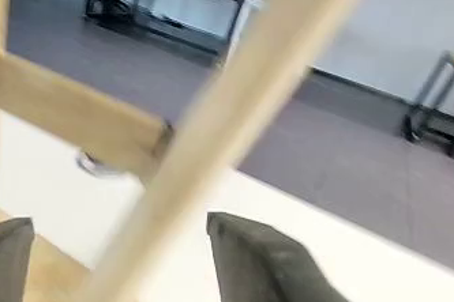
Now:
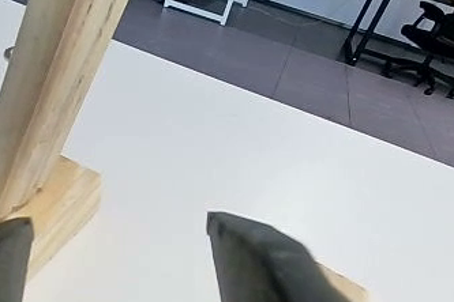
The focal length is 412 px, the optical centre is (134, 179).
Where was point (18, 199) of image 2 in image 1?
out of view
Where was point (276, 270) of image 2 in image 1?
on the gripper
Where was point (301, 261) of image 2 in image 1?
on the gripper
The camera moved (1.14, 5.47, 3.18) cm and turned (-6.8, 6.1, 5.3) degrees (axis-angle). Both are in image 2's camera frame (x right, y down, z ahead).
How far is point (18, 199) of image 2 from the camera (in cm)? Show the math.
Same point in image 1: out of view, so can't triangulate
Depth ≈ 16.9 cm
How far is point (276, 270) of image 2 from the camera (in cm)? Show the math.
Same point in image 1: it moves with the camera, so can't triangulate
Depth ≈ 6.8 cm
